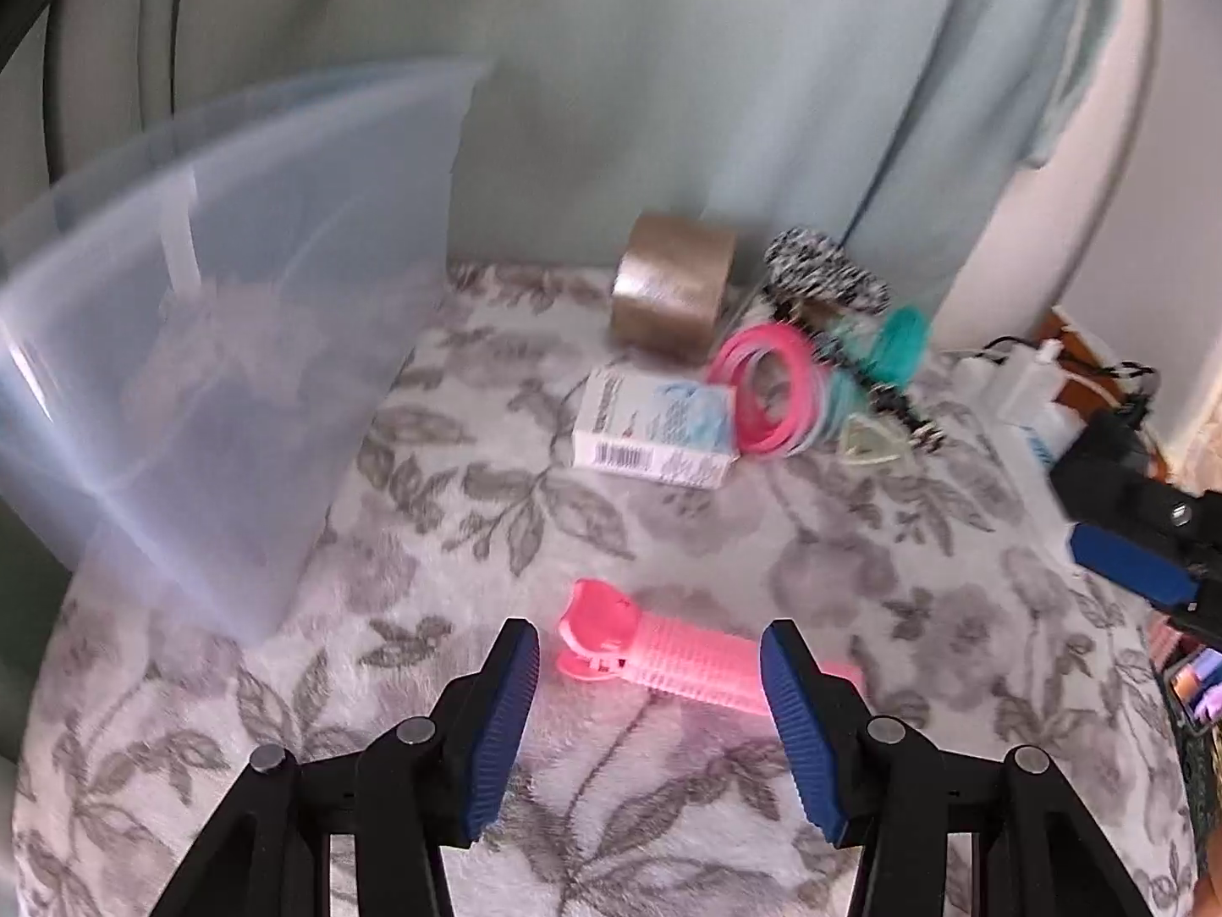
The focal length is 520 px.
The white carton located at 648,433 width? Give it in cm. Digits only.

7.8

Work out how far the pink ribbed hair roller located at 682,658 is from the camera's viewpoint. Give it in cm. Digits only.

16.6

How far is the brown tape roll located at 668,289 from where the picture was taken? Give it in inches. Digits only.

11.0

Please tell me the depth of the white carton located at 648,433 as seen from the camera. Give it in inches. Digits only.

9.7

